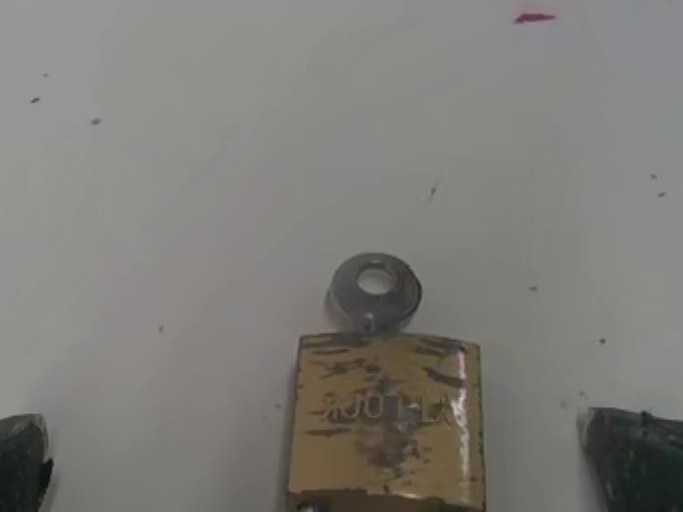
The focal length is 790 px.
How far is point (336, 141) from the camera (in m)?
0.135
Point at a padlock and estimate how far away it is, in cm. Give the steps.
Location: (386, 432)
Opposite edges: (290, 462), (483, 462)
Apparent span = 483 - 290 = 193 px
Actual span ~ 2.3 cm
Distance from the camera = focal length * actual span / apparent span = 790 * 2.3 / 193 = 9.4 cm
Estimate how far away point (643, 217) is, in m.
0.122
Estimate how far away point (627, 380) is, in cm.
11.0
